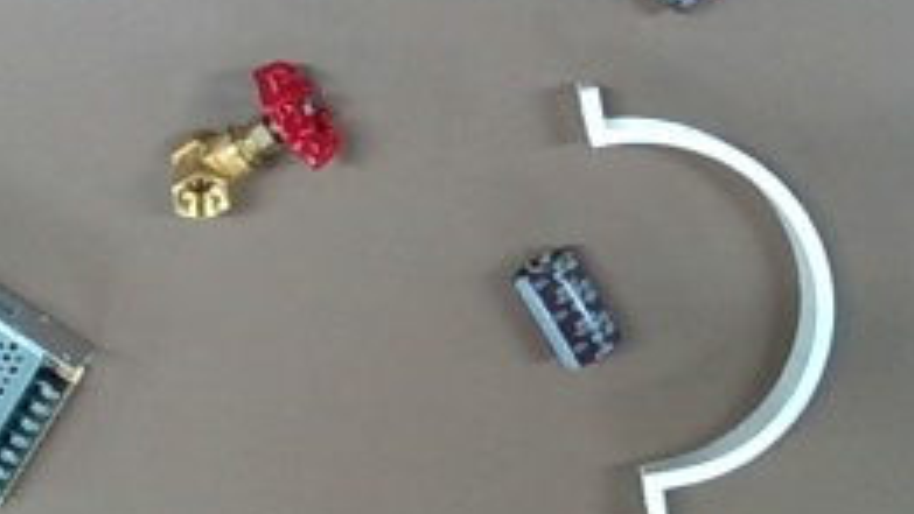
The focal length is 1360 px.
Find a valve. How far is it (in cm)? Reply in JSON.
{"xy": [211, 159], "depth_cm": 58.9}
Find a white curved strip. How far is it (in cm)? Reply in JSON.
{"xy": [772, 421], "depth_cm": 58.4}
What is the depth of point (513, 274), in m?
0.610
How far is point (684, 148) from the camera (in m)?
0.596
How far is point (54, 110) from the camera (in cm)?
62.5
